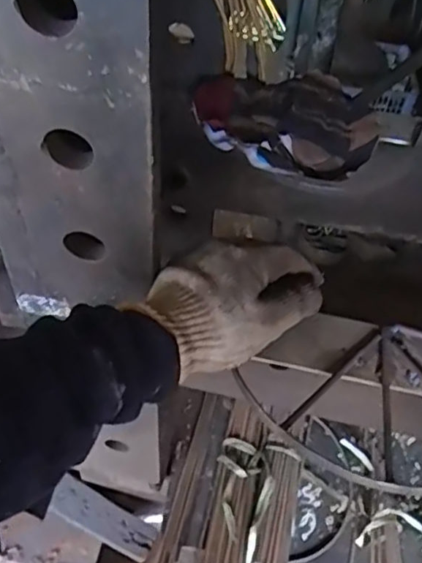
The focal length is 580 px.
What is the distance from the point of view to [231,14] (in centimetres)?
57.3

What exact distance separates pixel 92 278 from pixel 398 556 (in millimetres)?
681

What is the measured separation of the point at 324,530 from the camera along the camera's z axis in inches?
35.87

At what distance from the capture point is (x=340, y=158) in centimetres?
58.1

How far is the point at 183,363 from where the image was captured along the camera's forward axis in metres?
0.390

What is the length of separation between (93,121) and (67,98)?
0.020 meters

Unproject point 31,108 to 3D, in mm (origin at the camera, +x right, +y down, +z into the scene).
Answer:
(-105, -101, 331)

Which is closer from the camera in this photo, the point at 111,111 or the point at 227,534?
the point at 111,111

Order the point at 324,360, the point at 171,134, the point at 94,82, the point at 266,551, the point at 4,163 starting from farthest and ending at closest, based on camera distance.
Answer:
the point at 266,551
the point at 171,134
the point at 324,360
the point at 4,163
the point at 94,82

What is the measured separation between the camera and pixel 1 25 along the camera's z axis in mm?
287

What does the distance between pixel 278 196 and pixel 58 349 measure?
433 millimetres

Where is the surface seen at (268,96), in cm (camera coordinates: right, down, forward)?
(6.2, -19.7, 60.0)

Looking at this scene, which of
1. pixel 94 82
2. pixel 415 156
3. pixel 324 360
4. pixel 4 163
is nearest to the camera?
pixel 94 82

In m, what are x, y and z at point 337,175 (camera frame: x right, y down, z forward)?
(0.128, -0.107, 0.580)

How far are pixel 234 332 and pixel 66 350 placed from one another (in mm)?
110

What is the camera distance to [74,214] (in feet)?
1.313

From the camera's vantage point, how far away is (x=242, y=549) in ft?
2.851

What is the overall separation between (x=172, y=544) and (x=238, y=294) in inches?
23.76

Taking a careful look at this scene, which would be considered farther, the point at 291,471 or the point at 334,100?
the point at 291,471

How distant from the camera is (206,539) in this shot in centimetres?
89.4

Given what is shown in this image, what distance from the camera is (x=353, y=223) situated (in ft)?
2.391

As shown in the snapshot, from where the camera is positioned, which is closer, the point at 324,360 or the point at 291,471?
the point at 324,360

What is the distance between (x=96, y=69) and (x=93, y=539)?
91.5 cm
